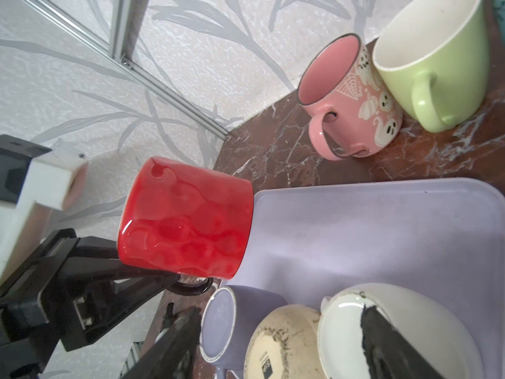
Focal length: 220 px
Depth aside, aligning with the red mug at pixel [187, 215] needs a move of 6.2 centimetres to the left and 0.6 centimetres up.
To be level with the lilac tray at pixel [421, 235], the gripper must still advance 10.9 centimetres.
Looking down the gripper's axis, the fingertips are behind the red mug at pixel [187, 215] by 6.9 centimetres.
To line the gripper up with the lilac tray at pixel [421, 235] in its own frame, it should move 14.4 centimetres to the right and 4.2 centimetres down.
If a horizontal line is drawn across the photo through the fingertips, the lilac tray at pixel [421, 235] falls above it.
